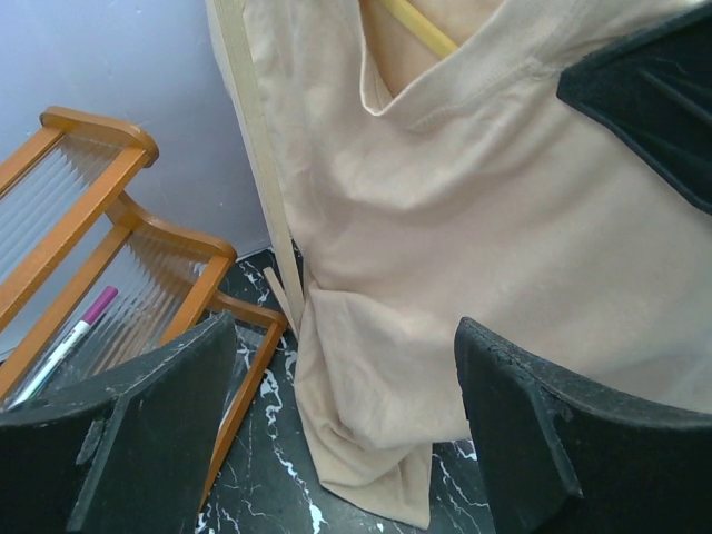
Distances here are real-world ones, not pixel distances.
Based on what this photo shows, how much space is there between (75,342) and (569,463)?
0.444 m

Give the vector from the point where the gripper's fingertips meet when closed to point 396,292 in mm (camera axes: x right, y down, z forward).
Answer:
(39, -2, 184)

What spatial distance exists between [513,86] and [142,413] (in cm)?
18.7

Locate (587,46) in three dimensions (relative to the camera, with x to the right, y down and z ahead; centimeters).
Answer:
(8.9, -8.3, 16.0)

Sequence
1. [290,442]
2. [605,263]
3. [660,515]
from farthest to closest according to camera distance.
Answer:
[290,442], [605,263], [660,515]

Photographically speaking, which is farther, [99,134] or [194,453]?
[99,134]

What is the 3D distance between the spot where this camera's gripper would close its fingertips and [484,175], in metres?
0.124

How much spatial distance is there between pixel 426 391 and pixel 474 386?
0.218 meters

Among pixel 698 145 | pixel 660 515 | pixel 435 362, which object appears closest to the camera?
pixel 660 515

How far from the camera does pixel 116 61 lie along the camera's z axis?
408 mm

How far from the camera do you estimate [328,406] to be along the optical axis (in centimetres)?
44.8

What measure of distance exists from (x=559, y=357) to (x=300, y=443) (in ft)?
1.141

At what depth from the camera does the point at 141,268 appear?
0.463 meters

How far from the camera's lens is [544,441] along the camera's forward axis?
0.260ft

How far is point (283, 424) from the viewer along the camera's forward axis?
0.516m

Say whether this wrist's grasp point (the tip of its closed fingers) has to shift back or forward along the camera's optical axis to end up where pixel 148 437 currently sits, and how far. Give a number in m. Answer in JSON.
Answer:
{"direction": "back", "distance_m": 0.064}

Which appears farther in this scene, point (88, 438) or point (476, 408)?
point (476, 408)

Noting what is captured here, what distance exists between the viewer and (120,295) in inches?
17.39

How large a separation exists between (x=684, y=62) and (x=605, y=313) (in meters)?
0.124

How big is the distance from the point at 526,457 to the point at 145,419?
0.076m

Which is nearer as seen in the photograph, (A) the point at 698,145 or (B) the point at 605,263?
(A) the point at 698,145

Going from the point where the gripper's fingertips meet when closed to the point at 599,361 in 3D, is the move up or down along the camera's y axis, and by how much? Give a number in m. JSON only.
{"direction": "down", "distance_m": 0.029}

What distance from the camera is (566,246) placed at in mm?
214

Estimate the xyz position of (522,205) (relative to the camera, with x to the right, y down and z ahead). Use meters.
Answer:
(0.090, -0.033, 0.223)

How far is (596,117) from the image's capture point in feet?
0.540

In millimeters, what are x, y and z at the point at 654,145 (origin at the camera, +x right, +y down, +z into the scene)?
(107, -43, 150)

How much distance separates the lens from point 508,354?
104 millimetres
